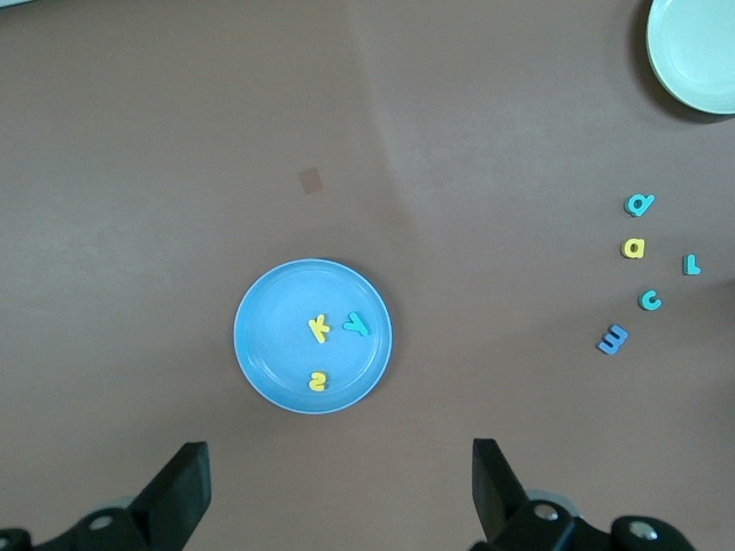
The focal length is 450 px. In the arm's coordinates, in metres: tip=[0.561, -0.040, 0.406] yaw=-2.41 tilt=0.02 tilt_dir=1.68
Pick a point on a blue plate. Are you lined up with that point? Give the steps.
Blue plate: at (307, 375)
Where the gripper would land: (367, 295)
Offset right in the image ≈ -0.082 m
Offset up in the image ≈ -0.105 m
Image right, in the arm's axes = (cos(yaw), sin(yaw)) = (cos(-2.41), sin(-2.41)) = (-0.744, -0.668)
Image up, in the arm's axes = (-sin(yaw), cos(yaw)) = (0.668, -0.744)
Move = offset right · image right + offset up · image up = -0.082 · (-0.744, -0.668) + (-0.105) · (0.668, -0.744) = (-0.009, 0.133) m
Goal = tip + move = (0.561, -0.040) + (-0.009, 0.133) = (0.552, 0.093) m
Distance to move = √((-0.009)² + 0.133²) = 0.133 m
Lined up (within 0.02 m)? 0.133 ≥ 0.02, so no
